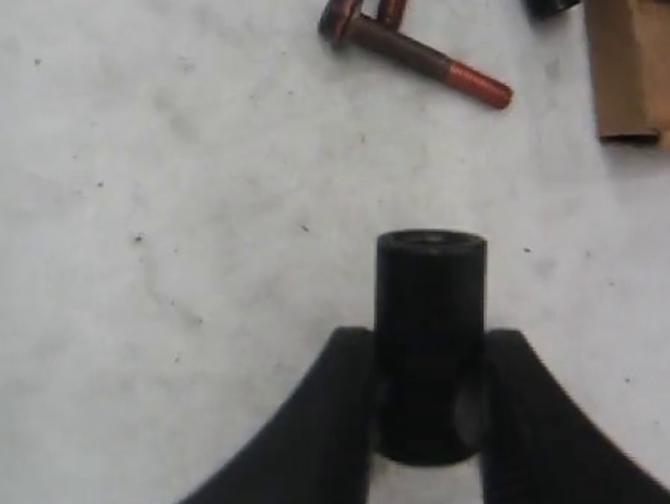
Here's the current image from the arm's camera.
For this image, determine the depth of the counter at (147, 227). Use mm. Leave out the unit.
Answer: 244
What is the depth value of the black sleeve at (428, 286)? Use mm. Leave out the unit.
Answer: 109
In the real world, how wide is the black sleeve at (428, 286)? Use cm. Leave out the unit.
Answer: 1.6
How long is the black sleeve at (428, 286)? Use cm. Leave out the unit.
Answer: 3.5
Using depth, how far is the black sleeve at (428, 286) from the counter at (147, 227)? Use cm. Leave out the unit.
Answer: 16.4
